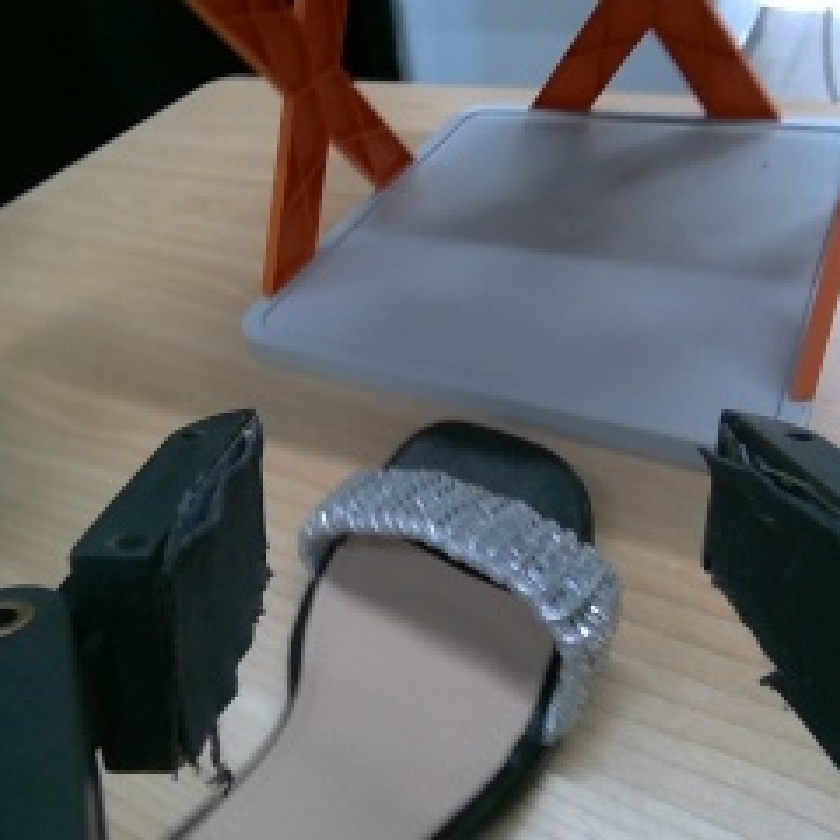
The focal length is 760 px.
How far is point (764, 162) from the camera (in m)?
0.388
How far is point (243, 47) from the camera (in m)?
0.318
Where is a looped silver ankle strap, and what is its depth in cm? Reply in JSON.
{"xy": [421, 505], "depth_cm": 20.7}
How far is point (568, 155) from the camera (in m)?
0.426
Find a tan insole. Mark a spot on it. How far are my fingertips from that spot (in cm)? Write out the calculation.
Where the fingertips would meet: pixel (482, 463), depth ≈ 11.2 cm
Tan insole: pixel (425, 659), depth ≈ 20.8 cm
Forward = object depth − fingertip depth = 20.8 − 11.2 = 9.6 cm
Right of the fingertips ≈ -0.8 cm
Down from the fingertips ≈ 5.9 cm
Straight-line distance = √(forward² + right² + down²) = √(9.6² + (-0.8)² + 5.9²) = 11.3 cm
